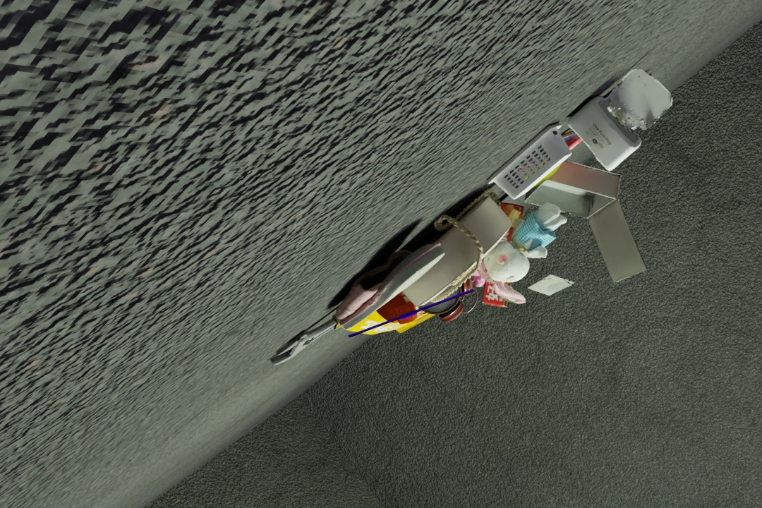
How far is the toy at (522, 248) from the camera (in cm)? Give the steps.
Edge pixels: (547, 204), (512, 303)
Actual span ≈ 18.1 cm
Span in the image = √((547 − 512)² + (303 − 204)²) = 105 px
Focal length ≈ 650 px
Depth = focal length × actual span / span in the image = 650 × 18.1 / 105 = 112.0 cm
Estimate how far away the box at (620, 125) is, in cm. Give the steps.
Edge pixels: (587, 147), (662, 84)
Actual span ≈ 15.3 cm
Span in the image = √((662 − 587)² + (147 − 84)²) = 98 px
Depth = focal length × actual span / span in the image = 650 × 15.3 / 98 = 101.5 cm
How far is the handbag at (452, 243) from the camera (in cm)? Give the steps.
Edge pixels: (499, 206), (411, 302)
Actual span ≈ 21.8 cm
Span in the image = √((499 − 411)² + (302 − 206)²) = 130 px
Depth = focal length × actual span / span in the image = 650 × 21.8 / 130 = 109.0 cm
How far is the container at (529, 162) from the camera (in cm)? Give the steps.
Edge pixels: (494, 184), (562, 125)
Actual span ≈ 13.8 cm
Span in the image = √((562 − 494)² + (184 − 125)²) = 90 px
Depth = focal length × actual span / span in the image = 650 × 13.8 / 90 = 99.7 cm
